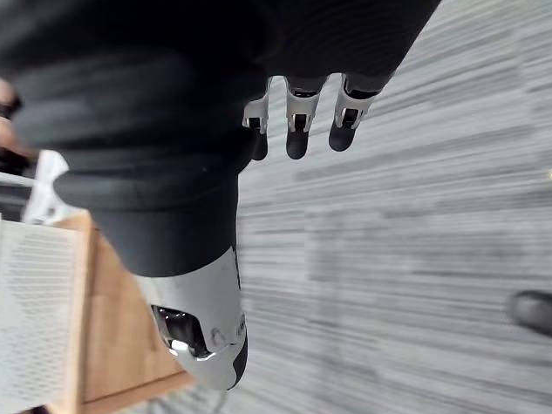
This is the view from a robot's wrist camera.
Could you check if the surface at [480, 205] is closer to the camera than 40 inches? Return a boolean.
=> true
Could you check if the surface at [285, 308] is closer to the camera than 20 inches? Return a boolean.
=> false
Could you check if the surface at [463, 259] is closer to the camera than 10 inches? Return a boolean.
=> false
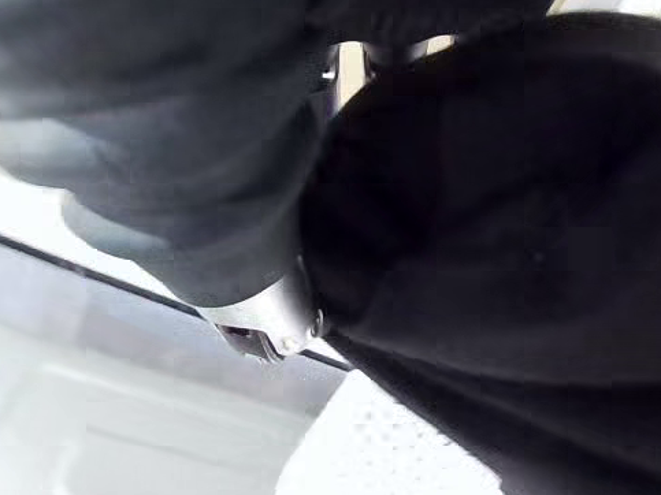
Could you check if the surface at [615, 213] is closer to the camera than 6 inches? Return a boolean.
=> true
Could you check if the surface at [419, 77] is closer to the camera than 1.4 inches? Return a boolean.
=> false
Could you check if the surface at [613, 55] is closer to the camera than 4.4 inches? Return a boolean.
=> true
